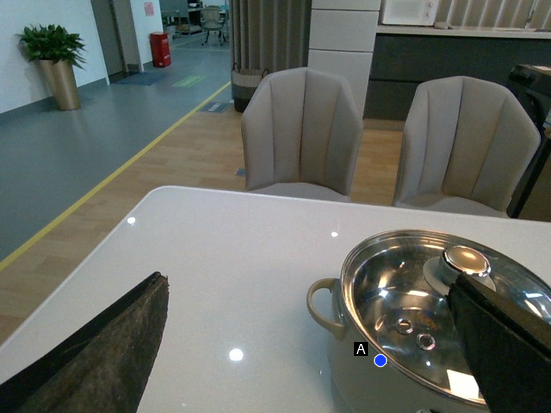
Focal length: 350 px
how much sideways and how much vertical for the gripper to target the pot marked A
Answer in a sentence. Move 8.8cm right and 20.6cm down to align with the pot marked A.
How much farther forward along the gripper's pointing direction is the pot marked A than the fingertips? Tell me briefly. Around 12.6cm forward.
